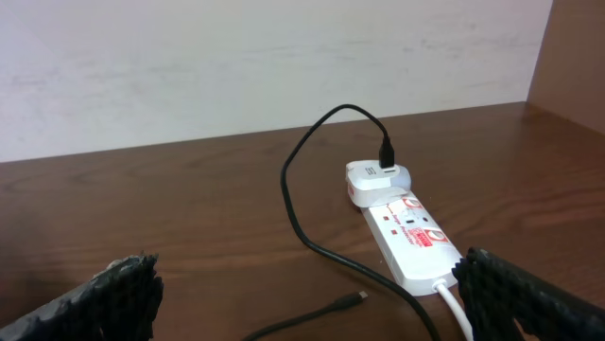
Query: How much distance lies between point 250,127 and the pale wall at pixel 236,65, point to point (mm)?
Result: 122mm
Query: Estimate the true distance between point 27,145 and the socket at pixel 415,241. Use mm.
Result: 696mm
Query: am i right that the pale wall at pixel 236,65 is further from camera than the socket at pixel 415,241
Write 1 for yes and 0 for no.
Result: 1
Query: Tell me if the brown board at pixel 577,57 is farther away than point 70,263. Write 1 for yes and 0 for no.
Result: 1
